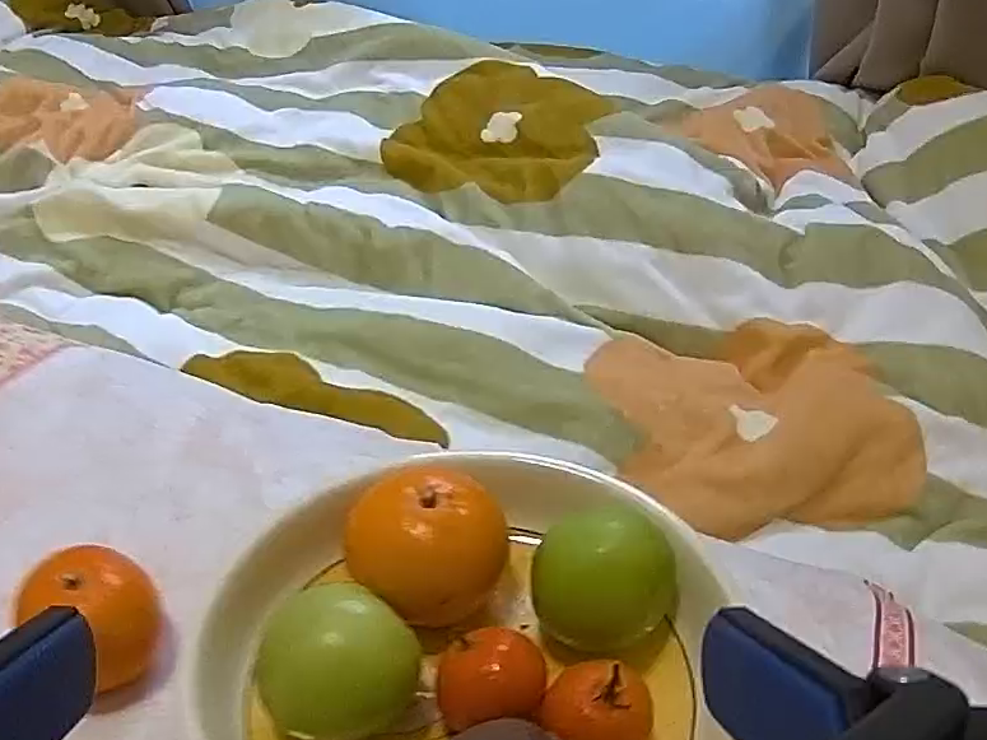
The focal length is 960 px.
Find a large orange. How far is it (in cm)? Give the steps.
Pixel: (429, 541)
Edge pixels: (366, 492), (490, 589)
Apparent span = sqrt((490 - 366)^2 + (589 - 492)^2) = 157 px
True span: about 5.8 cm
Depth = focal length * true span / apparent span = 960 * 5.8 / 157 = 35.5 cm
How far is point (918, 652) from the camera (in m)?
0.322
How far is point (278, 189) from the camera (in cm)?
98.2
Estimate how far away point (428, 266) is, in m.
0.863
